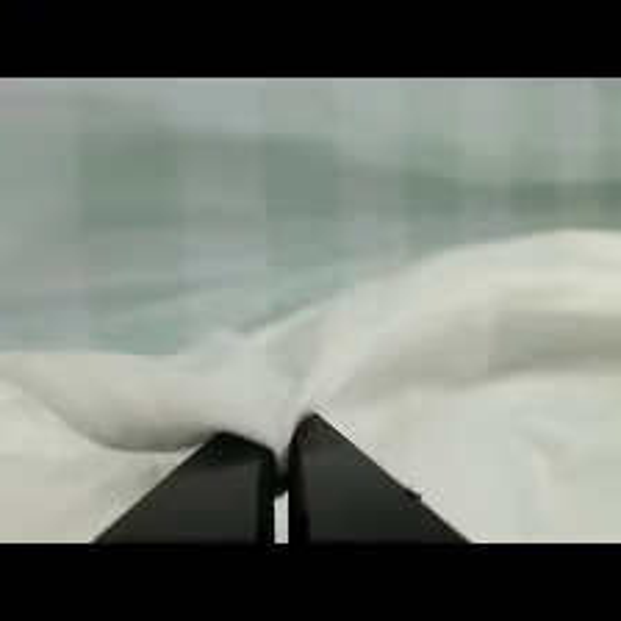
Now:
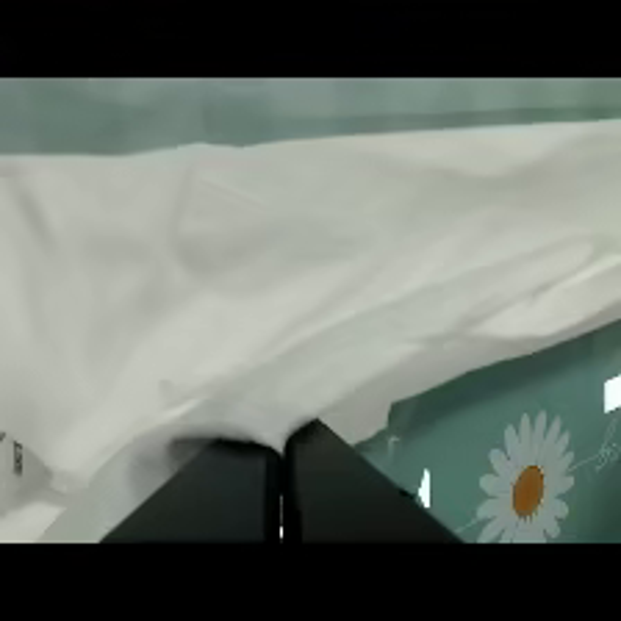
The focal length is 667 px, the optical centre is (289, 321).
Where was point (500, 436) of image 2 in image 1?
out of view
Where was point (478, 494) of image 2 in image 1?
out of view
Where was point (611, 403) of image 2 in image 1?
out of view
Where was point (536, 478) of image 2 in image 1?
out of view
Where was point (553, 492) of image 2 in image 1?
out of view
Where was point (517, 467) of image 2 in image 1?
out of view
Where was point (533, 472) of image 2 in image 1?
out of view
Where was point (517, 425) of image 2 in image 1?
out of view
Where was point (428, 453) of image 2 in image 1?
out of view
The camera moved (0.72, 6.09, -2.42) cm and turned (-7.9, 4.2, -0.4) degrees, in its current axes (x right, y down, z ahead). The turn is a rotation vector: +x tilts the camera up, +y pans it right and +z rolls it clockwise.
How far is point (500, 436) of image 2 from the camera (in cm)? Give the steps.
Match in image 1: out of view, so can't triangulate
Estimated depth ≈ 46.1 cm
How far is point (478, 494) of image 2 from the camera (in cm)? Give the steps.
Match in image 1: out of view, so can't triangulate
Estimated depth ≈ 45.3 cm
